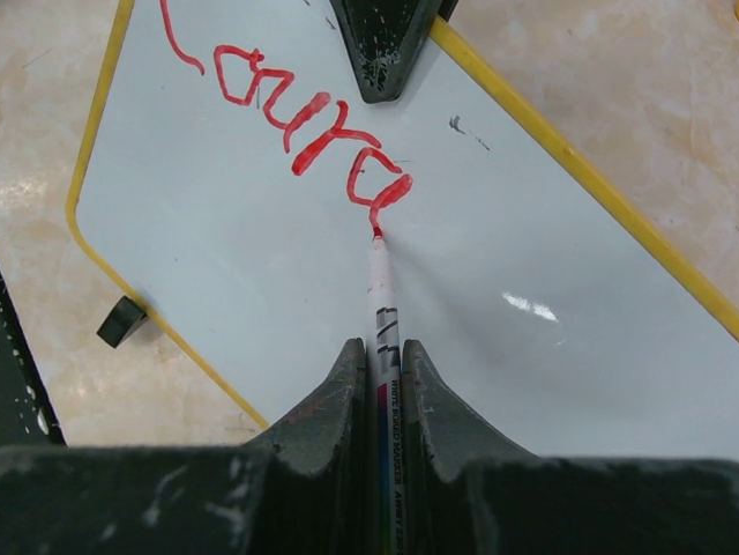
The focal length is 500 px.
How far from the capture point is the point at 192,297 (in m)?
0.26

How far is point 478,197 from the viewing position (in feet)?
0.54

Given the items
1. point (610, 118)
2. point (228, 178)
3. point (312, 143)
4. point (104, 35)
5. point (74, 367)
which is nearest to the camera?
point (312, 143)

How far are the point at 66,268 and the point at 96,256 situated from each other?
40 millimetres

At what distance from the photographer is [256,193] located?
20.8cm

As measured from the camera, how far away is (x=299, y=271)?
0.21m

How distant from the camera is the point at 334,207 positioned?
7.61 inches

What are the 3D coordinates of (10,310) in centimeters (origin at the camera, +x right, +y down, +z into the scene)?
(-20.5, 1.9, 29.8)

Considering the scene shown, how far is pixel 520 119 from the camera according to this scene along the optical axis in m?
0.15

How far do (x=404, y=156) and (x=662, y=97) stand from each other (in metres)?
0.28

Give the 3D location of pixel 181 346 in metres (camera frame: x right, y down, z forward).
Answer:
(-0.102, 0.038, 0.279)

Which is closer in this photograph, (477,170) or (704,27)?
(477,170)

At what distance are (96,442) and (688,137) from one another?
1.439 feet

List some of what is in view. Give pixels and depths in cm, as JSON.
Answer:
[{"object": "white red-tipped marker", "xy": [382, 295], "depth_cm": 15.7}]

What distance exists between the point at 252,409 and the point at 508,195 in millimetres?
187

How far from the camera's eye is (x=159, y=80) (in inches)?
8.12

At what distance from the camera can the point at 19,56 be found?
0.32m

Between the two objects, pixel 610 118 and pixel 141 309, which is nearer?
pixel 141 309
